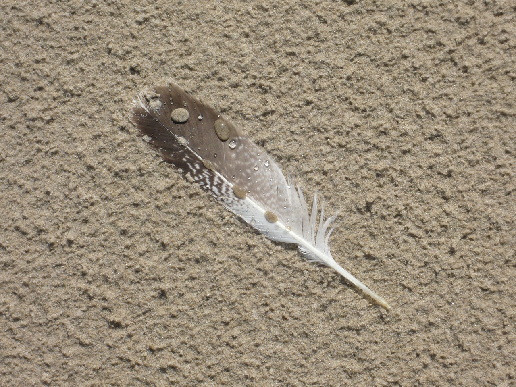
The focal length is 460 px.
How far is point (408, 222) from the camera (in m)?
0.195
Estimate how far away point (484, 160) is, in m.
0.194
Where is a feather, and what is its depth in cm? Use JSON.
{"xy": [236, 172], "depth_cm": 19.7}
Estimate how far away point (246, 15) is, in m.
0.198
